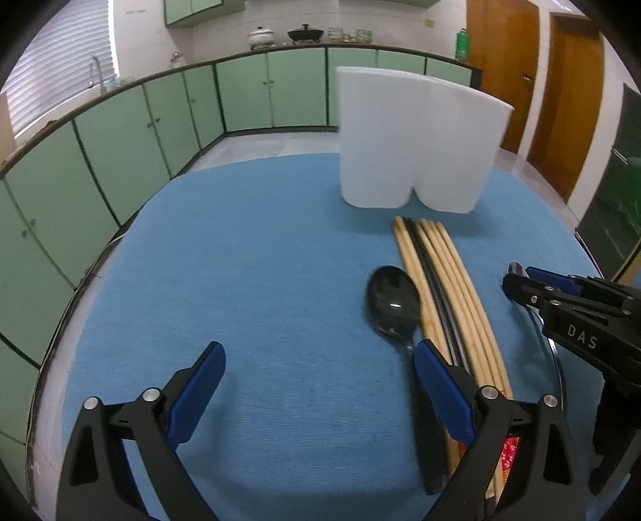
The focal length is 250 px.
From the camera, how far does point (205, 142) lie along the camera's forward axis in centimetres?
158.6

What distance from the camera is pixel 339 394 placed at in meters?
0.12

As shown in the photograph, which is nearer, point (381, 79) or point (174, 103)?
point (381, 79)

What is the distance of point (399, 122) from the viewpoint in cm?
14.6

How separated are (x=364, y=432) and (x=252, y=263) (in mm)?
134

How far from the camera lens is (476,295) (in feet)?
0.48

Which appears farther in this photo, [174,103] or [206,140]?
[206,140]

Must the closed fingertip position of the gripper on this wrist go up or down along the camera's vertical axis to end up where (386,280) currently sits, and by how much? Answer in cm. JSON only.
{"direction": "up", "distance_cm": 3.0}

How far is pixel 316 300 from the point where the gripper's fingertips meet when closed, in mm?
29

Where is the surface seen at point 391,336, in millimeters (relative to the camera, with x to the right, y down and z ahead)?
(41, 37, 134)

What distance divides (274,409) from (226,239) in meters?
0.14

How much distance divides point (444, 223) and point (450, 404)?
0.17 metres

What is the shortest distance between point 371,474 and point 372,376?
0.179ft

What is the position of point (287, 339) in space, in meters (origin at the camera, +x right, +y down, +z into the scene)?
(-0.019, 0.039, 0.138)

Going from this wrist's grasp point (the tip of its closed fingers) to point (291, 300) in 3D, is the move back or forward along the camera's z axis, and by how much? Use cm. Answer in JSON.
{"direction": "forward", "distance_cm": 2.4}

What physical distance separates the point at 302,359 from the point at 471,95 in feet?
0.70

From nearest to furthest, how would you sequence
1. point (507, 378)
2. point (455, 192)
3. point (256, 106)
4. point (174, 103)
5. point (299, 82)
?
point (507, 378)
point (455, 192)
point (174, 103)
point (299, 82)
point (256, 106)

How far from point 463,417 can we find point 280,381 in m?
0.09

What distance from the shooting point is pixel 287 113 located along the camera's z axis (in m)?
1.68

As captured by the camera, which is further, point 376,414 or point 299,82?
point 299,82

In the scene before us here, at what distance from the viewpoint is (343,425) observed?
10.6 centimetres

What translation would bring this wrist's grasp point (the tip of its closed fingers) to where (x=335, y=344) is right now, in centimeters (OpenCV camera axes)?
(0.9, 0.7, 0.4)

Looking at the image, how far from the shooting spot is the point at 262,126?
1793 mm

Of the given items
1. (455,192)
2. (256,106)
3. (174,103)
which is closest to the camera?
(455,192)

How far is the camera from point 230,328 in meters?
0.14

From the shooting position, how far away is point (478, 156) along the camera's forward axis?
160mm

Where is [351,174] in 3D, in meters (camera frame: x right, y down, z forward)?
(0.027, -0.082, 0.194)
